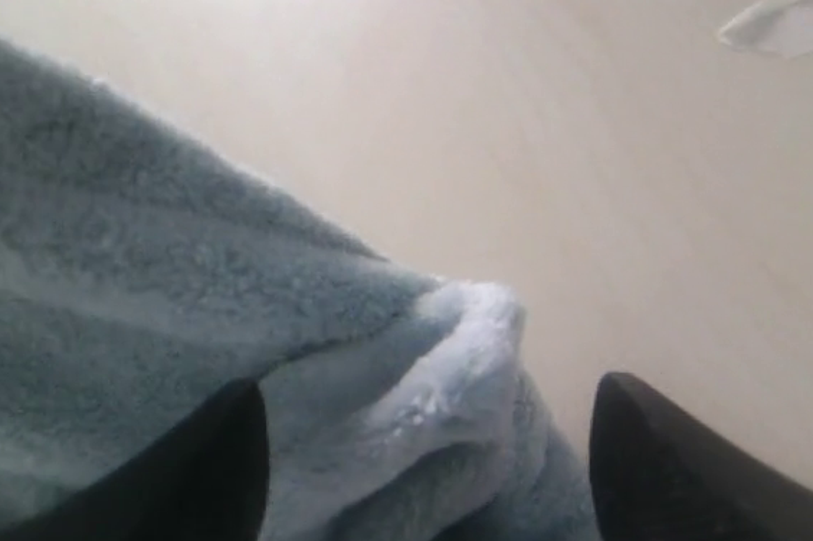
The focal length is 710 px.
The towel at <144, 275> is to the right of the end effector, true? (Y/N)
N.
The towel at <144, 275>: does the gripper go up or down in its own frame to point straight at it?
Up.
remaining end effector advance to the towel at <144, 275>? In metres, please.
Approx. 0.014 metres.
